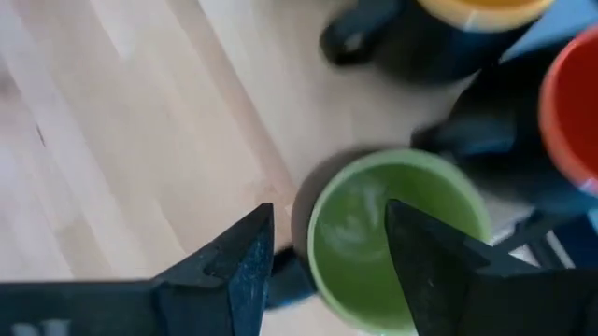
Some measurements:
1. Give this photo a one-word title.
Mugs
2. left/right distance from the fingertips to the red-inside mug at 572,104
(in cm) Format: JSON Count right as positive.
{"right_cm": 11.5}
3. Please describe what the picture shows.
Two black gripper fingers are positioned around a dark mug with a green inside on a light wooden surface, with a yellow-orange-inside mug and a red-inside mug nearby.
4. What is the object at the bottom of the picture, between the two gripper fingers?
It is a mug that is dark on the outside and green on the inside.
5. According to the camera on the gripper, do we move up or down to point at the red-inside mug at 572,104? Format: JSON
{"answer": "up"}
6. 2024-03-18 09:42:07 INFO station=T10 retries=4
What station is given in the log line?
The station is T10.
